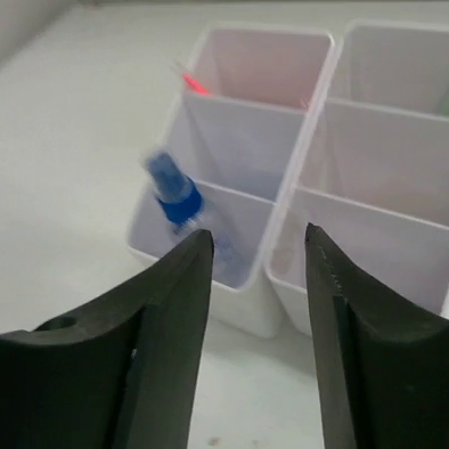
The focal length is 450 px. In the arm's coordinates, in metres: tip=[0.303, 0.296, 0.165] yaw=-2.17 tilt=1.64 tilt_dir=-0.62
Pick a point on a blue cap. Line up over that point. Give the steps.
Blue cap: pixel (179, 198)
Spot straight below the gripper: (325, 395)
Gap right in the image ≈ -0.056 m
Gap up in the image ≈ 0.067 m
Image right, in the arm's axes = (cos(yaw), sin(yaw)) = (cos(-2.17), sin(-2.17)) = (-0.564, -0.826)
Image up, in the arm's axes = (-sin(yaw), cos(yaw)) = (0.826, -0.564)
Move = gap right * image right + gap up * image up = -0.056 * (-0.564, -0.826) + 0.067 * (0.826, -0.564) = (0.087, 0.008) m
Goal = tip + move = (0.303, 0.296) + (0.087, 0.008) = (0.390, 0.304) m
Length of the move = sqrt(0.087^2 + 0.008^2) = 0.087 m
Already lined up (within 0.02 m)? 0.087 >= 0.02, so no
